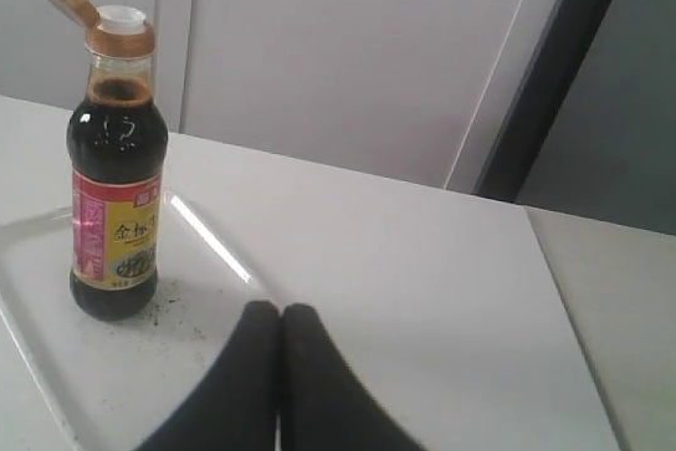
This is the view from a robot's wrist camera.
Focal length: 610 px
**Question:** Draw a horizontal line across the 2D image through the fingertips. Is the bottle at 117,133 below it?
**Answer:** No.

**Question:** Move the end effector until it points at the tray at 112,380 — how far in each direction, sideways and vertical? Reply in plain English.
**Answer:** 11.4 cm left and 20.7 cm down to line up with the tray at 112,380.

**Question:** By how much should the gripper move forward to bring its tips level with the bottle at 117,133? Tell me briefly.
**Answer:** 27.5 cm along the approach axis.

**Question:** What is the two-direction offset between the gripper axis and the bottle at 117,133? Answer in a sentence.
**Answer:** In the gripper's own frame, pointing the fingers straight at the bottle at 117,133 calls for a shift of 9.9 cm left and 3.1 cm down.

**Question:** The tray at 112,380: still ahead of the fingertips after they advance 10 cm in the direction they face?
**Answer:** yes

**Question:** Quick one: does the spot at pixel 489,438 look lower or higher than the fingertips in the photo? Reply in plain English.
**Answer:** The spot at pixel 489,438 is lower in the photo.

